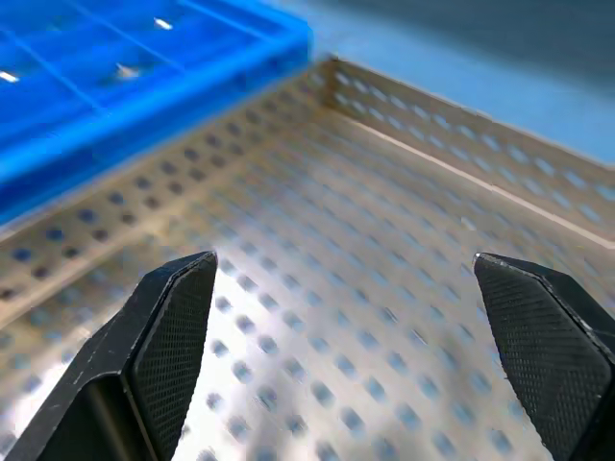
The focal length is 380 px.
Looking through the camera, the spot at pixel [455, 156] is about 23.2 cm away.
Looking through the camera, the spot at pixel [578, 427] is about 6.2 cm away.
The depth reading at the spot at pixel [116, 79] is 26.2 cm.
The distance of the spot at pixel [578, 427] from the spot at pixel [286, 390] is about 10.8 cm.
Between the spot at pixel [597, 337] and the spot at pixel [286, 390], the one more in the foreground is the spot at pixel [597, 337].
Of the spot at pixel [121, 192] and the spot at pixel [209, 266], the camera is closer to the spot at pixel [209, 266].
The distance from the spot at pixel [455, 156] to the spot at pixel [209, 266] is 18.9 cm.
